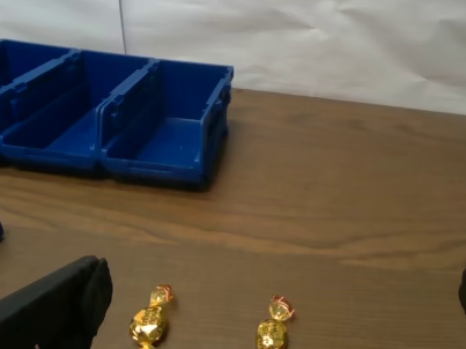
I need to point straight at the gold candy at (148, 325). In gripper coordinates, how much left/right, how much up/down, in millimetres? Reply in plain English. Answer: The sideways and vertical offset from the gripper's axis to the gold candy at (148, 325) is 94mm left and 146mm down.
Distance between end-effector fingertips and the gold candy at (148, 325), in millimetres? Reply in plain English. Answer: The Euclidean distance from the gripper fingertips to the gold candy at (148, 325) is 193mm.
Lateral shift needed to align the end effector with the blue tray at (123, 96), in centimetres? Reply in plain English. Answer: The side-to-side move that centers the gripper on the blue tray at (123, 96) is 17.2cm left.
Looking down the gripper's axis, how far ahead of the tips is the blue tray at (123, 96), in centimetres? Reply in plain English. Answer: The blue tray at (123, 96) lies ahead of the gripper tips, along the gripper axis, by 28.0cm.
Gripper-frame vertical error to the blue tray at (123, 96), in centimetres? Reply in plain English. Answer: The up/down move of the end effector in its own frame that lines it up with the blue tray at (123, 96) is 6.3cm down.
